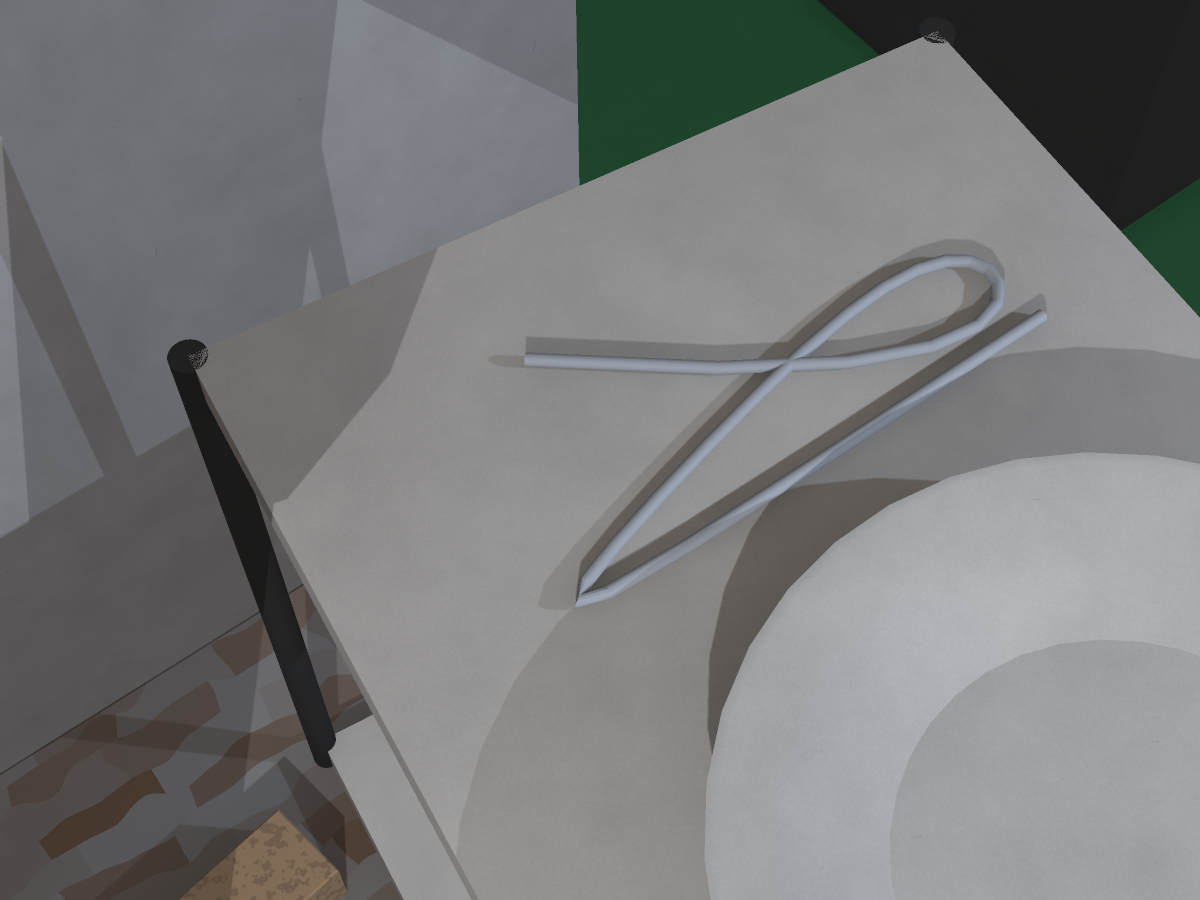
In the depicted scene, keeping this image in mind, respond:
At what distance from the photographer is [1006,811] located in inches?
17.59

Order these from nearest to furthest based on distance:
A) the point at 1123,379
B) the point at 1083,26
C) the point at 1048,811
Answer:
the point at 1048,811 → the point at 1123,379 → the point at 1083,26

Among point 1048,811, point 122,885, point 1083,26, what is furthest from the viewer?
point 1083,26

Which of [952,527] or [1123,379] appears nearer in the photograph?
[952,527]

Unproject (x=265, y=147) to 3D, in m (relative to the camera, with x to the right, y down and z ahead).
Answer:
(-0.189, -0.171, 1.003)

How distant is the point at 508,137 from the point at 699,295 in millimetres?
628

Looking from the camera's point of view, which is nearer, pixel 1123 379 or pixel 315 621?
pixel 1123 379

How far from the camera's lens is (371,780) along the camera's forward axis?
2.514 feet

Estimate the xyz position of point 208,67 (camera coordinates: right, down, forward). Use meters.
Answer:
(-0.206, -0.201, 0.931)

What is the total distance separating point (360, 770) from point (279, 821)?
4.4 centimetres

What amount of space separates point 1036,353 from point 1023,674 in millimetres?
107

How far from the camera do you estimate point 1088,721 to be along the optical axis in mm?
460

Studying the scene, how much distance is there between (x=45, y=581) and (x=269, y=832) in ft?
1.609

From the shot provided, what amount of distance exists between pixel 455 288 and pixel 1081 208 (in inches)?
7.75

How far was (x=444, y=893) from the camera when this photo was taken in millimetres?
740

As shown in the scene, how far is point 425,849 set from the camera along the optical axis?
2.460 ft

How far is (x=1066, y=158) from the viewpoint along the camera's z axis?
2051mm

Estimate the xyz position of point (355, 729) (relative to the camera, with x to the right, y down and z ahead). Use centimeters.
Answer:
(-10.7, 12.3, 77.9)

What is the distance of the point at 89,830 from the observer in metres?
0.772

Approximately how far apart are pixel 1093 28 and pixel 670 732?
1.609 meters

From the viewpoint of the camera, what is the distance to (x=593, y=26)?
228.6 centimetres

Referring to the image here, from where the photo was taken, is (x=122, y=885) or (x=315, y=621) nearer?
(x=122, y=885)

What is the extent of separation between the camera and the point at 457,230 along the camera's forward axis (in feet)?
3.863
